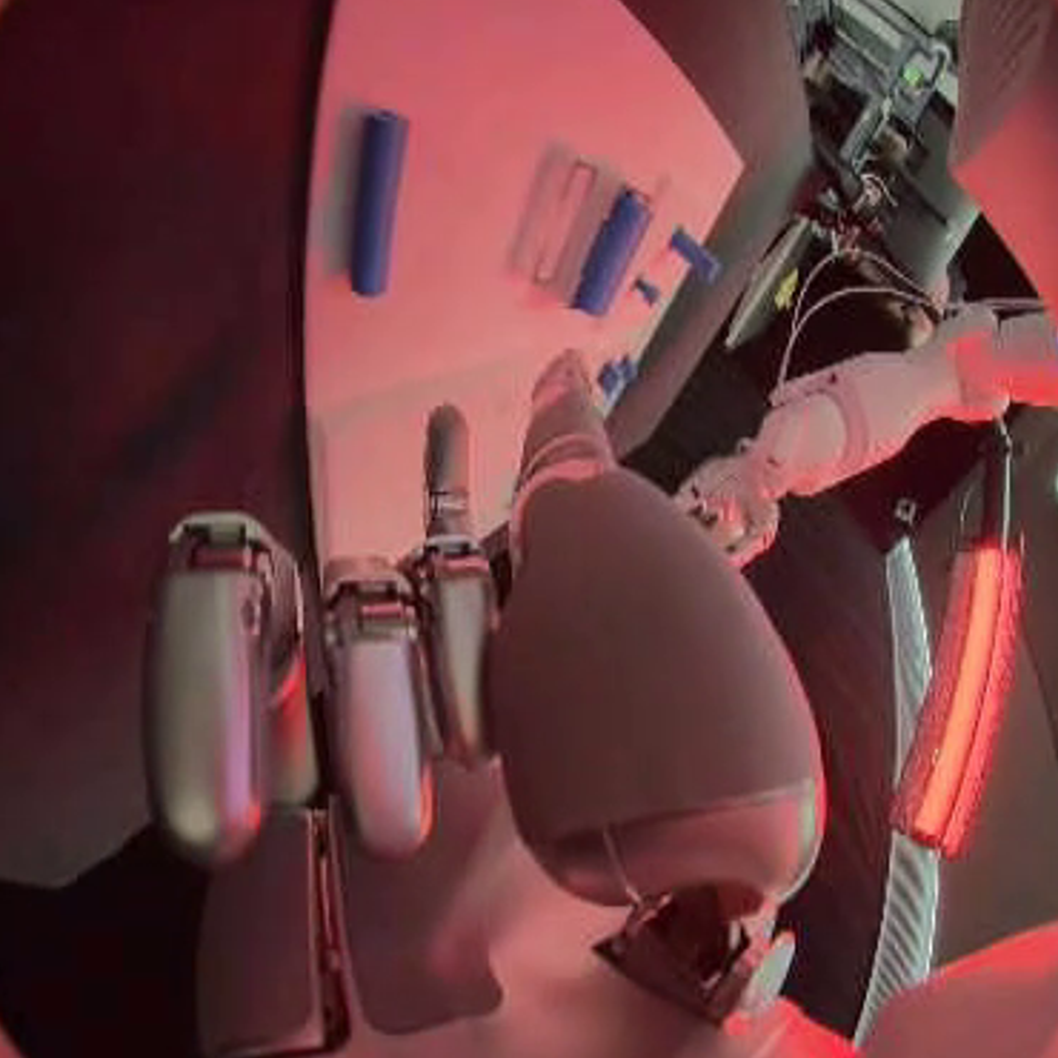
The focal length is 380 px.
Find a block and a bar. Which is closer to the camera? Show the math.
Block: pixel (604, 250), depth ~ 19.0 cm
Bar: pixel (376, 198), depth ~ 9.8 cm
Compare the depths: 9.8 < 19.0
Closer: bar
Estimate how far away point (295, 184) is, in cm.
9.1
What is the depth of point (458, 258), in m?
0.158
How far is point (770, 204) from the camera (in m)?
0.417
